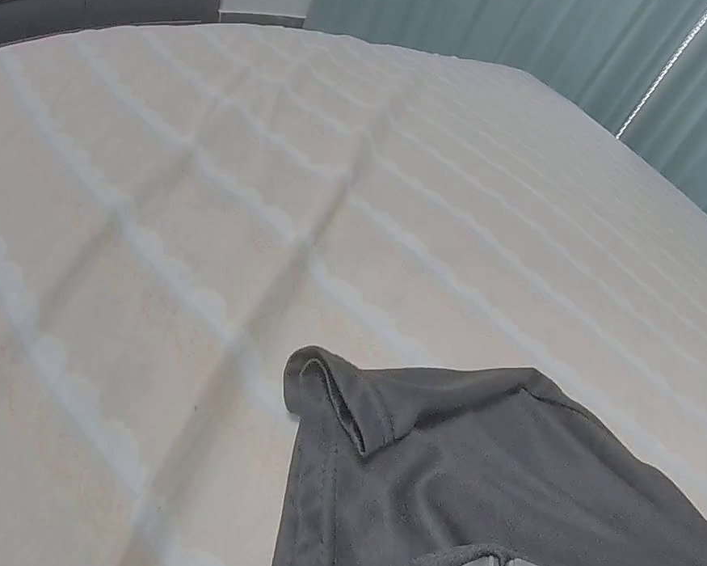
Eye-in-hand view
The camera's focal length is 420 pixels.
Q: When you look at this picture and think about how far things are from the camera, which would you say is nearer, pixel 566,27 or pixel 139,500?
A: Pixel 139,500.
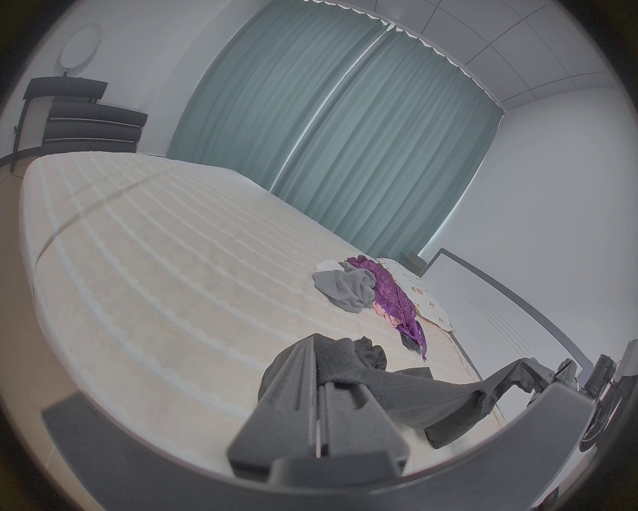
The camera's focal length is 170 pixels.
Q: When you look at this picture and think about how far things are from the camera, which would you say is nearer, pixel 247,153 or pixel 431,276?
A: Pixel 431,276.
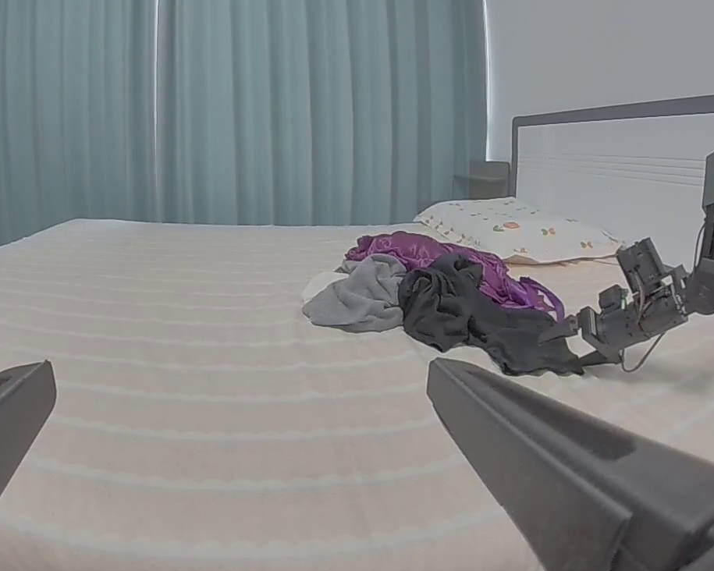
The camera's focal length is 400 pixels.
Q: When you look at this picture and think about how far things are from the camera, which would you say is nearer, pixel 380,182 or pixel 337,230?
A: Pixel 337,230.
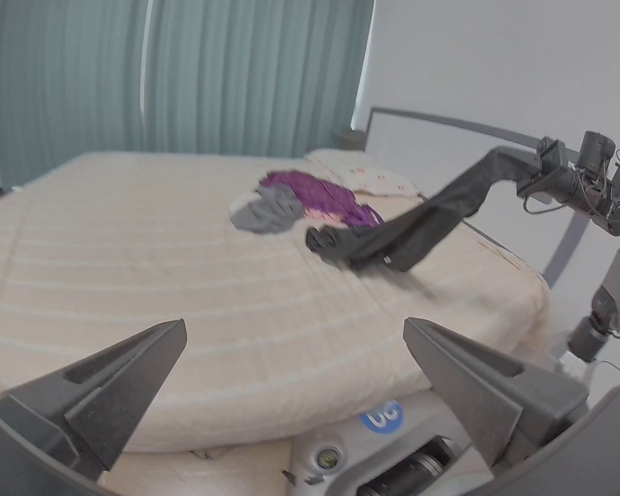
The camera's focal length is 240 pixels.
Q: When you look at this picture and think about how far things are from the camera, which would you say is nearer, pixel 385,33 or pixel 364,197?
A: Pixel 364,197.
